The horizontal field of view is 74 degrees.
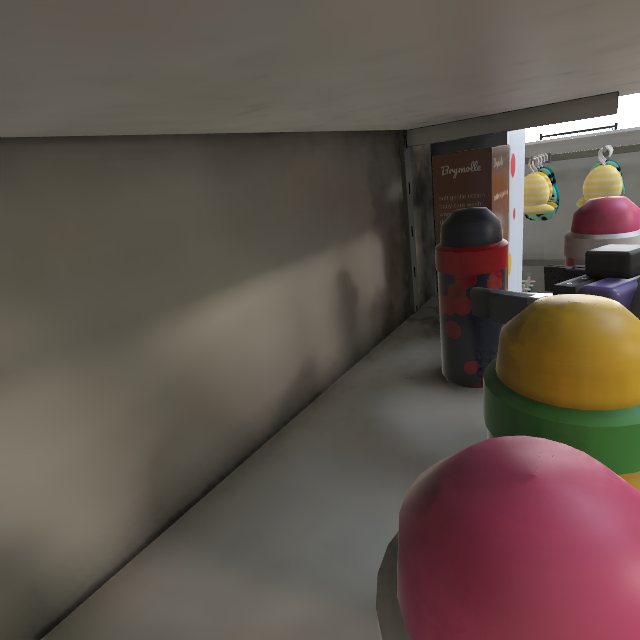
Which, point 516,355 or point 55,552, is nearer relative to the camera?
point 516,355

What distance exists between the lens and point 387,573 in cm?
12.1

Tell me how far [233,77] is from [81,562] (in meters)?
0.35

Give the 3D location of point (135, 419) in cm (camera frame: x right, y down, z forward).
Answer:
(-15.0, 8.1, 34.5)

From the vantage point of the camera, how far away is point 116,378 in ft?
1.08

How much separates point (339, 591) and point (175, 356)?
0.22 m

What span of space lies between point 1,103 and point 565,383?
10.20 inches

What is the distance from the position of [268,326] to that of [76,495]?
0.23 meters

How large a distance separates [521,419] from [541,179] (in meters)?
1.74

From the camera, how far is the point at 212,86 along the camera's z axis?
0.20 meters

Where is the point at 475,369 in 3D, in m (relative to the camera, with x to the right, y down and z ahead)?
(0.184, 0.059, 0.502)

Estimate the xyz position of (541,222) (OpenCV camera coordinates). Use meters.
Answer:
(1.093, -0.481, 2.091)

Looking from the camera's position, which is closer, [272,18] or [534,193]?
[272,18]

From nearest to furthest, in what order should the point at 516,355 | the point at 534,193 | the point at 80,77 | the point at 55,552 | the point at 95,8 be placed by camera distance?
the point at 95,8
the point at 80,77
the point at 516,355
the point at 55,552
the point at 534,193

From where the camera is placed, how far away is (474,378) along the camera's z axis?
507mm

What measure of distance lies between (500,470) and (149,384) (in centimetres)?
31.3

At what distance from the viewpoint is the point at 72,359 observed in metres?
0.30

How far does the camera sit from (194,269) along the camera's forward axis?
0.38m

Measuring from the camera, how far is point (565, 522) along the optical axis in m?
0.09

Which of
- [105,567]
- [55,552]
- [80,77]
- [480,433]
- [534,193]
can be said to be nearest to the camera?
[80,77]

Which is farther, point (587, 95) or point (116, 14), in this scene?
point (587, 95)

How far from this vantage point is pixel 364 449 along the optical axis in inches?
17.01

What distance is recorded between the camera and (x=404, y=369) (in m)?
0.58
